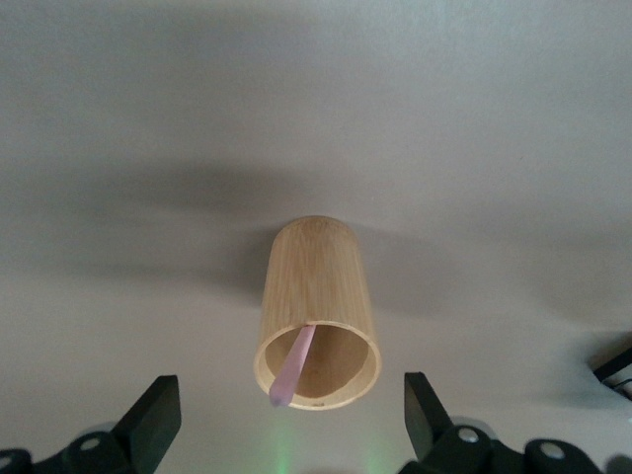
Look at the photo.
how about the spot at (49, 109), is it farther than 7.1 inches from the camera yes
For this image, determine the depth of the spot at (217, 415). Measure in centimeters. roughly 46.9 centimeters
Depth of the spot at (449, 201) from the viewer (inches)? roughly 12.2 inches
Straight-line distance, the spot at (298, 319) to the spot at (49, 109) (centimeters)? roughly 23.3 centimeters
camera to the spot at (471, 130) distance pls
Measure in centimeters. roughly 27.8 centimeters
